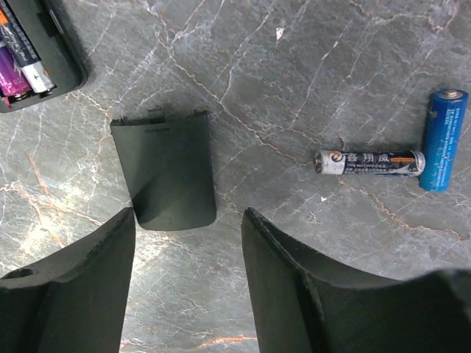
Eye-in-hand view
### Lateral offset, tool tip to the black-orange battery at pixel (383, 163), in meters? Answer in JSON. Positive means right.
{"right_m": 0.078}

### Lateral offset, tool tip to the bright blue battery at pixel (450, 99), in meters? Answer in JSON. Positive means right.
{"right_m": 0.093}

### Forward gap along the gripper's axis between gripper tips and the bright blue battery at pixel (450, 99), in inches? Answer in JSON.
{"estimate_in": 0.4}

